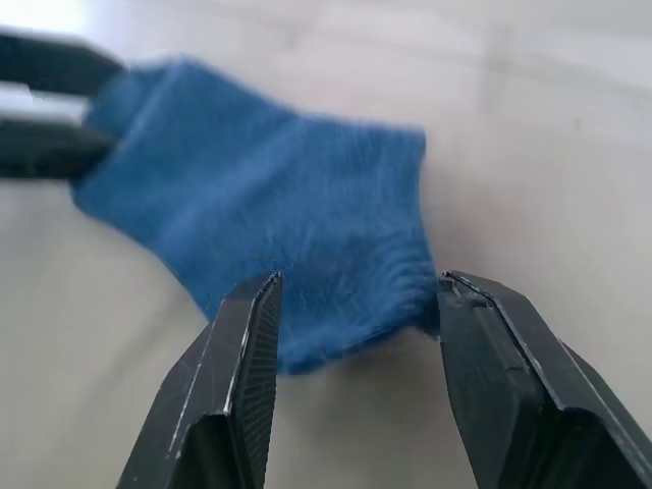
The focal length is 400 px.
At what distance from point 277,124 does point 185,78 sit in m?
0.045

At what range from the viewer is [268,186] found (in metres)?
0.137

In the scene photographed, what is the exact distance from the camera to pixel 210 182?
150 millimetres

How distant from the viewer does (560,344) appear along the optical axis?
0.065 m

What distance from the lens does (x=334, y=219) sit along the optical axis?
0.399 ft

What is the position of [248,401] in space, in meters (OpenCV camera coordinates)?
(-0.012, 0.025, 0.065)

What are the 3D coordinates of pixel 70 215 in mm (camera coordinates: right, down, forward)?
(-106, -12, 168)

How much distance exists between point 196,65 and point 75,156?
0.060 metres

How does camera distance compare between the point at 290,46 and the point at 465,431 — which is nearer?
the point at 465,431

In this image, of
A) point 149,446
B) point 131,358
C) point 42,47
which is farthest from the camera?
point 42,47

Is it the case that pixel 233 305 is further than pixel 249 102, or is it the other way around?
pixel 249 102

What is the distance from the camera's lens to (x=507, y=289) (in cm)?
7.9

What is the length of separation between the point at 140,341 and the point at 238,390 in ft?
0.265

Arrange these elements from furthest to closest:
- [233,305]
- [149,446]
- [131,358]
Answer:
[131,358]
[233,305]
[149,446]

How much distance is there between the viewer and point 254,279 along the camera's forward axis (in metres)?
0.089

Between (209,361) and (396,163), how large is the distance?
0.091 meters

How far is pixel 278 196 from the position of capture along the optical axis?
13.5cm

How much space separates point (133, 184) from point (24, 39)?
8.4 centimetres

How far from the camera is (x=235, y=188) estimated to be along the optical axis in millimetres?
141

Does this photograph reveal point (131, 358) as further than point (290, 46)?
No

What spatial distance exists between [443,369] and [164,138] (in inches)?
5.21

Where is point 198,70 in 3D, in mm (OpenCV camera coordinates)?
(-51, -72, 165)

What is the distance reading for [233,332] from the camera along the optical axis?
0.230 feet
